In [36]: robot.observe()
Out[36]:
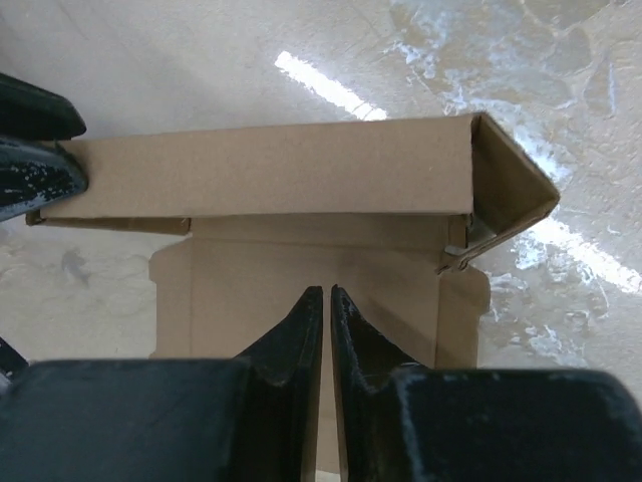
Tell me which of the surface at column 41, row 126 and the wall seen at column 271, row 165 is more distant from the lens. the surface at column 41, row 126
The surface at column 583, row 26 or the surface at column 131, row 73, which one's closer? the surface at column 583, row 26
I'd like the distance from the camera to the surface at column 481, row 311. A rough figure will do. 17 cm
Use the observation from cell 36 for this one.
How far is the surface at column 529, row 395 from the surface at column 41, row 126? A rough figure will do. 15 cm
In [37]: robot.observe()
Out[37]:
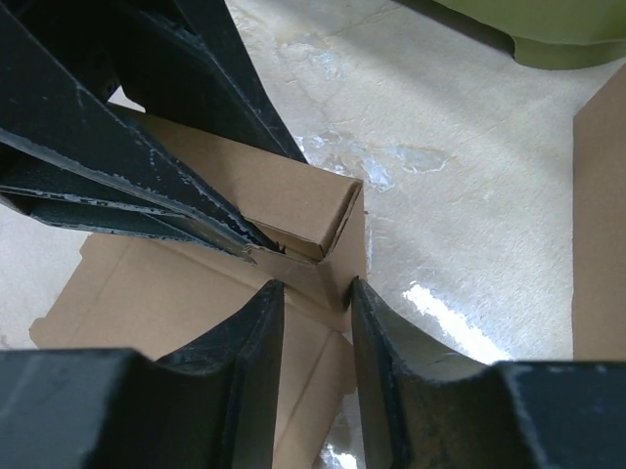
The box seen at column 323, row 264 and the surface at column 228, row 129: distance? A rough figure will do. 5 cm
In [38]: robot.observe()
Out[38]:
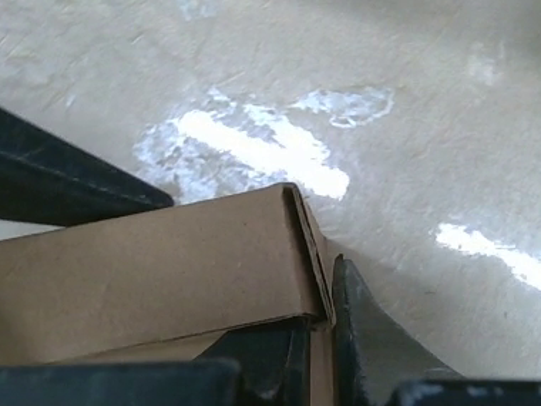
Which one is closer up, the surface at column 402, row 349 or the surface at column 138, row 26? the surface at column 402, row 349
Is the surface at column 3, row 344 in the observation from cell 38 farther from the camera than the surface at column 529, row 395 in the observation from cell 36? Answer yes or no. yes
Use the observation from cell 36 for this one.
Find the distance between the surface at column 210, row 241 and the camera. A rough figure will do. 20 cm
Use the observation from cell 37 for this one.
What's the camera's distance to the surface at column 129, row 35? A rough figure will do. 10 cm
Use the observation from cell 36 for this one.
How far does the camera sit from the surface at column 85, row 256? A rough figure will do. 22 cm
